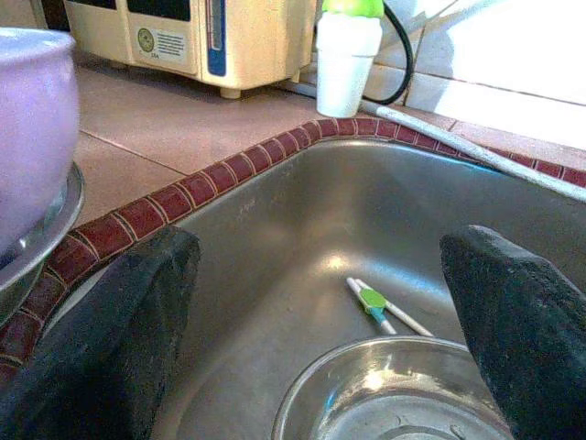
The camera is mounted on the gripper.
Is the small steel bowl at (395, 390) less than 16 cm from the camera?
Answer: no
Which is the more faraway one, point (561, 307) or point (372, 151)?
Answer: point (372, 151)
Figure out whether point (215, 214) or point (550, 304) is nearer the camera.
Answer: point (550, 304)
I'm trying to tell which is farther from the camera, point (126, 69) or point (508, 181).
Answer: point (126, 69)
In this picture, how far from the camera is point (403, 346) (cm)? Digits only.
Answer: 23.9
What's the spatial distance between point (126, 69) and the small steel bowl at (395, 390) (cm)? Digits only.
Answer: 39.3
